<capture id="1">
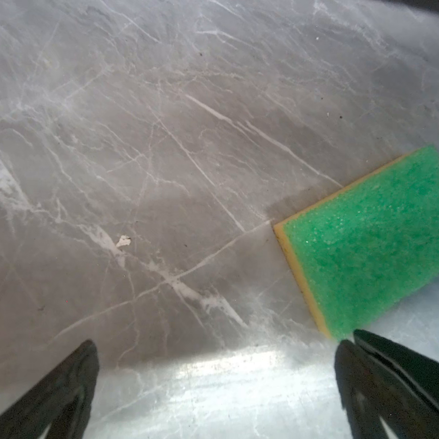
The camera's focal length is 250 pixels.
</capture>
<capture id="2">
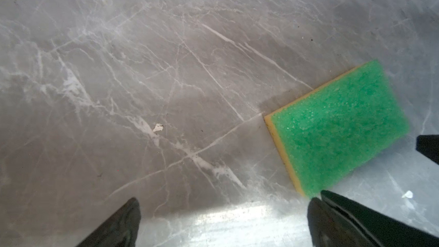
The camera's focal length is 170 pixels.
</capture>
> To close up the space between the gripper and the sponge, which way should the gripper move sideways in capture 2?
right
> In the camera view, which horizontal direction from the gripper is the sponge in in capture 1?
right
